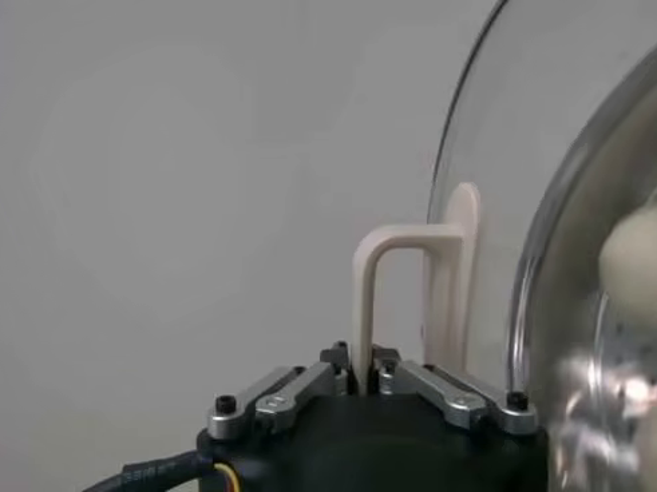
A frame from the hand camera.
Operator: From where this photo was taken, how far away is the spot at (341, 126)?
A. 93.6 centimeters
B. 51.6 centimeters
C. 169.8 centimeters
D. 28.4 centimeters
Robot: B
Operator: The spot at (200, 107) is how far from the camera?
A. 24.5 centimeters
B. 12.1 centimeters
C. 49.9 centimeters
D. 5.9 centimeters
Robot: C
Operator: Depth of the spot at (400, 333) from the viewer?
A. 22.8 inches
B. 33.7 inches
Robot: A
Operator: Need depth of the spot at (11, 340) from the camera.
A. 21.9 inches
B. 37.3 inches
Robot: A
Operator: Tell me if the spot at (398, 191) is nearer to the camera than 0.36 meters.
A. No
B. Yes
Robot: A
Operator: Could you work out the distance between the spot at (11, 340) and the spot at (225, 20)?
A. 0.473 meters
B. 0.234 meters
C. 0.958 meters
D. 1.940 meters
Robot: A
